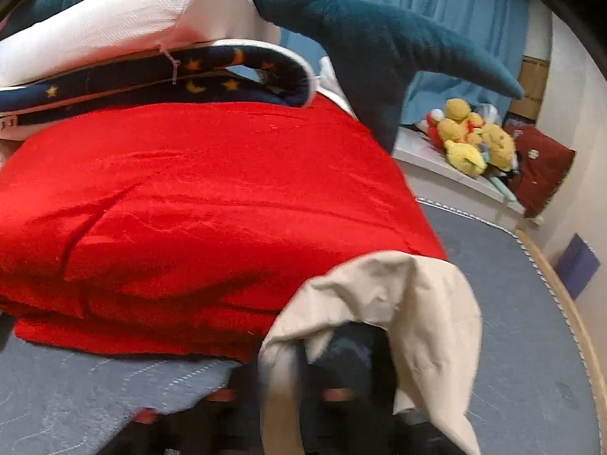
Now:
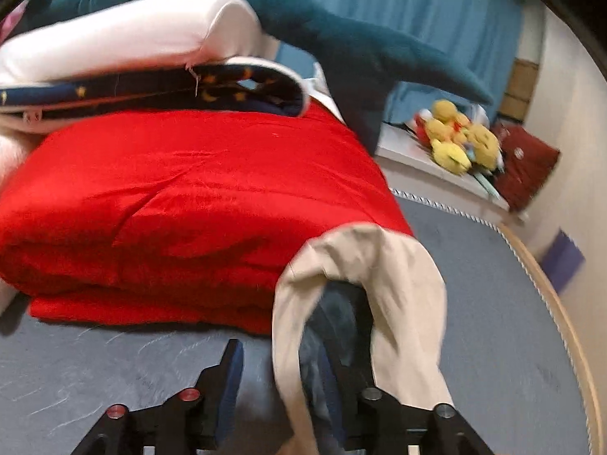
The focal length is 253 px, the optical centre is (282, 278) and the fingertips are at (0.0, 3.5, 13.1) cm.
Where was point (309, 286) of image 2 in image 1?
[309, 338]
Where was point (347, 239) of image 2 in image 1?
[366, 273]
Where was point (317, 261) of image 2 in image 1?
[320, 310]
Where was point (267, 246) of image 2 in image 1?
[258, 282]
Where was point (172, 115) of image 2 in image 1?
[150, 110]
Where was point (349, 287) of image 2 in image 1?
[364, 328]
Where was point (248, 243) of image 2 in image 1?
[232, 279]
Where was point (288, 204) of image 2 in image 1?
[288, 223]
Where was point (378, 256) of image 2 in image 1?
[408, 296]
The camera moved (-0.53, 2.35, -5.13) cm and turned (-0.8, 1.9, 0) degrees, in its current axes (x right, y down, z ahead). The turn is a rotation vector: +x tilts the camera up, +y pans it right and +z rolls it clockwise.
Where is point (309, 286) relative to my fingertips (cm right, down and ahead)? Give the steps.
In image 1: (309, 338)
Lens distortion: small
Without the rotation = (309, 338) rotated by (0.8, -1.9, 0) degrees = (300, 334)
Shift in y = 334 - 286 = 48 px
Pixels from centre = 334 - 278 = 56 px
Depth = (focal length * move down - pixels from centre * move ahead) / shift = (253 * 2.35 - 56 * (-5.13)) / 48 = (594.55 - (-287.28)) / 48 = 881.83 / 48 = 18.4 cm
Right of the camera = (x - centre x) * depth / focal length = (309 - 282) * 18.4 / 253 = 2.0 cm
Down from the camera = (y - centre y) * depth / focal length = (286 - 278) * 18.4 / 253 = 0.6 cm
Offset = (right, down, depth) - fingertips = (2.0, 0.6, 18.4) - (0.0, 3.5, 13.1) = (2.0, -2.9, 5.3) cm
If I closed now, would that point be between the fingertips? no
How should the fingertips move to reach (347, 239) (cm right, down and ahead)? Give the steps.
In image 1: (366, 273)
Lens distortion: small
Without the rotation = (366, 273) rotated by (0.8, -1.9, 0) degrees = (357, 270)
Shift in y = 270 - 239 = 31 px
Pixels from centre = 270 - 278 = -8 px
Depth = (focal length * move down - pixels from centre * move ahead) / shift = (253 * 2.35 - (-8) * (-5.13)) / 31 = (594.55 - 41.04) / 31 = 553.51 / 31 = 17.9 cm
Right of the camera ~ 4.8 cm
Down from the camera ~ -2.9 cm
Offset = (right, down, depth) - fingertips = (4.8, -2.9, 17.9) - (0.0, 3.5, 13.1) = (4.8, -6.4, 4.8) cm
If I closed now, would that point be between the fingertips? no
